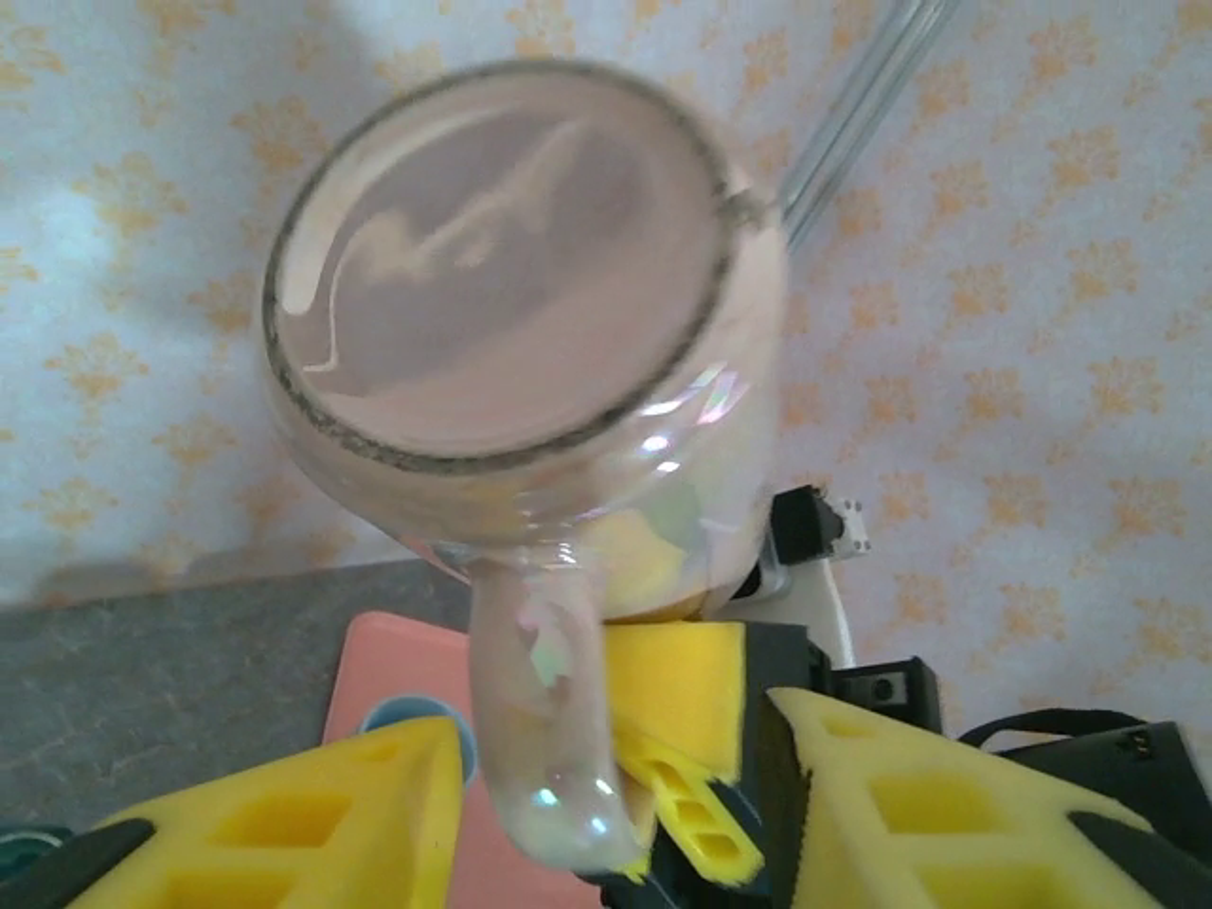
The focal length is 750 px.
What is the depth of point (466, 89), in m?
0.115
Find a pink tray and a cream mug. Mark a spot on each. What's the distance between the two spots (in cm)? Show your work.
Pink tray: at (392, 654), depth ≈ 70.2 cm
Cream mug: at (527, 273), depth ≈ 10.3 cm
Offset in the image plane ≈ 28.0 cm
Depth offset = 70.2 − 10.3 = 59.9 cm
Distance = √(offset in the image plane² + depth offset²) = √(28.0² + 59.9²) = 66.1 cm
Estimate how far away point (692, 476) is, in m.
0.103
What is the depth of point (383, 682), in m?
0.673
